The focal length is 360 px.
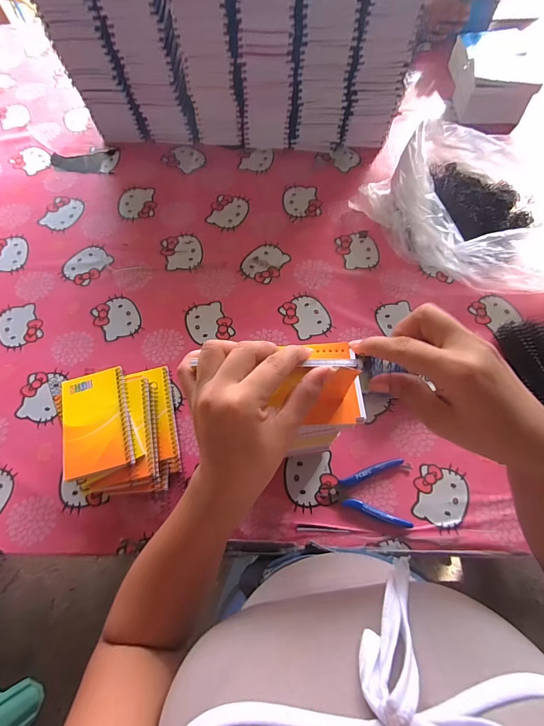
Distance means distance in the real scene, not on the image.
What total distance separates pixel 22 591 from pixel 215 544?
141.1 centimetres

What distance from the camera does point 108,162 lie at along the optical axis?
74.2cm

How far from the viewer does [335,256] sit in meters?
0.65

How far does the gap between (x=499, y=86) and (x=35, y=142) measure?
972mm

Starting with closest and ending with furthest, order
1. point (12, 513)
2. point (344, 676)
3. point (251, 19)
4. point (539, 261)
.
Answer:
point (344, 676)
point (12, 513)
point (251, 19)
point (539, 261)

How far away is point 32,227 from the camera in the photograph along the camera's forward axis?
0.68m

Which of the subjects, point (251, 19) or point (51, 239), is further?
point (51, 239)

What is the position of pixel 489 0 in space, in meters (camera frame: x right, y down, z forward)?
(0.507, -0.845, 0.830)

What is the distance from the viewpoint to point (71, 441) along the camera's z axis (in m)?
0.45

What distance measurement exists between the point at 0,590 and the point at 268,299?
143.5 centimetres

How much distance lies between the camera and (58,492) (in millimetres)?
502

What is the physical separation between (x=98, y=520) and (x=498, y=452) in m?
0.49

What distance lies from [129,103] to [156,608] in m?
0.83

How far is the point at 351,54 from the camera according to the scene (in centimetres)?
59.8

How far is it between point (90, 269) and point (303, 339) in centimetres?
40.6

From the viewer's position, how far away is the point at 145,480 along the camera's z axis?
0.44m

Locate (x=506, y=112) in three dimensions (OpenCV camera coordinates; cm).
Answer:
(49.7, -53.0, 75.5)

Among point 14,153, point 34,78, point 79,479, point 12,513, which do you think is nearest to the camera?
point 79,479

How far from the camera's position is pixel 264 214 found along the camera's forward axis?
685 mm

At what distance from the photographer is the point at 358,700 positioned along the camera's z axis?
18.7cm

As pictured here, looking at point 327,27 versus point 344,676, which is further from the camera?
point 327,27

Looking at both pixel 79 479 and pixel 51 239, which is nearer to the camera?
pixel 79 479

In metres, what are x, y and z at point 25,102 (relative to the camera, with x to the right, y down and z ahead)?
(-0.570, -0.602, 0.823)
